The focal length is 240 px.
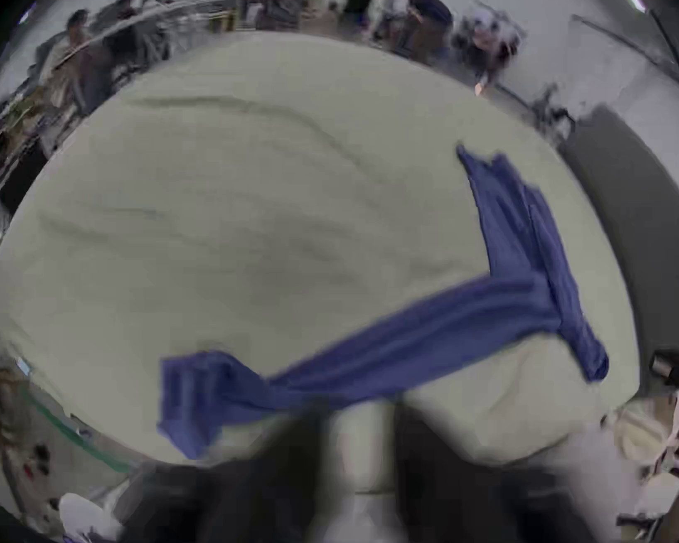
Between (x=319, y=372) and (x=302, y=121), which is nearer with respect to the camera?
(x=319, y=372)

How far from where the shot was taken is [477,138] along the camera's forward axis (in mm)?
499

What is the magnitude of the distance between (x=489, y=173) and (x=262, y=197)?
1.469 feet

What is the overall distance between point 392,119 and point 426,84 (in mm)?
403

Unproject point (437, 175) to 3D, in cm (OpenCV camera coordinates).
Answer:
(16.8, -17.0, 36.8)

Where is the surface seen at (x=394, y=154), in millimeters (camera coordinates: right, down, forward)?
(89, -199, 364)

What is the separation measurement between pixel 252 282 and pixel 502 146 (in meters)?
0.745

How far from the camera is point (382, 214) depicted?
30.1 cm

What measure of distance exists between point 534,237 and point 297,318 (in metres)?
0.462

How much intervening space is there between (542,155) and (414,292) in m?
1.010

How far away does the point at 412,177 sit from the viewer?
0.348 m

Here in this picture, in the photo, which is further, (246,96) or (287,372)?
(246,96)

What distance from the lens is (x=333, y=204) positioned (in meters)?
0.291

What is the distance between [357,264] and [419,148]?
289 millimetres

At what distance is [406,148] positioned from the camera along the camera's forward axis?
0.381m

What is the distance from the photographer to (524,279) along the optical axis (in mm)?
313

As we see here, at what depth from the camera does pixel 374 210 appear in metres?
0.301

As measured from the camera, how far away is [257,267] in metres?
0.240

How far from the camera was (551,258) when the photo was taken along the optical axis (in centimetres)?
34.1

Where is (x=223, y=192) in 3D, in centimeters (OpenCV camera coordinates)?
(-14.6, -10.1, 26.7)
